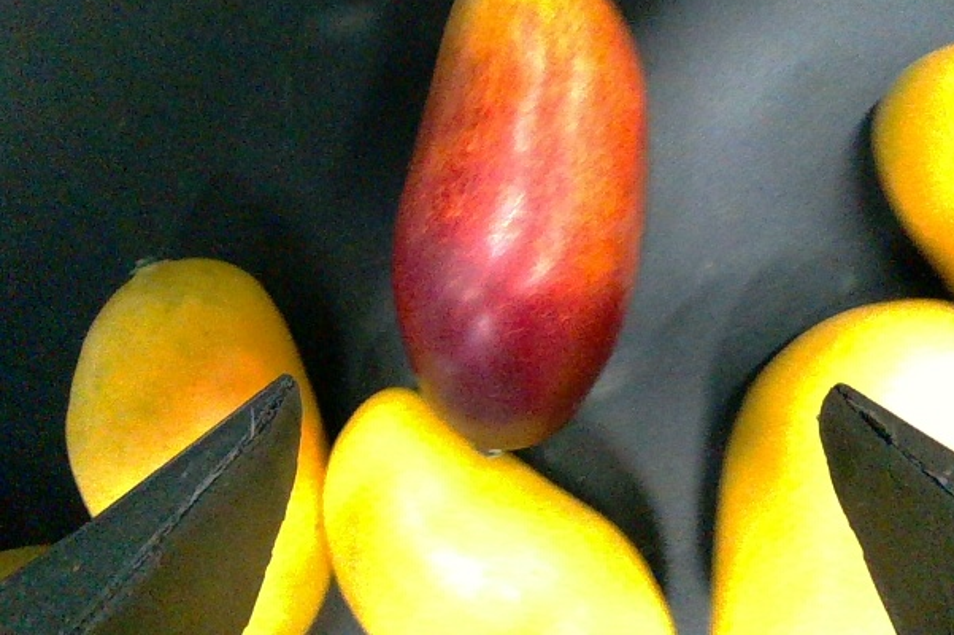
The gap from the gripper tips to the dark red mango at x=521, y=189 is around 1.8 inches.
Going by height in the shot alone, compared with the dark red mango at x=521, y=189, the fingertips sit lower.
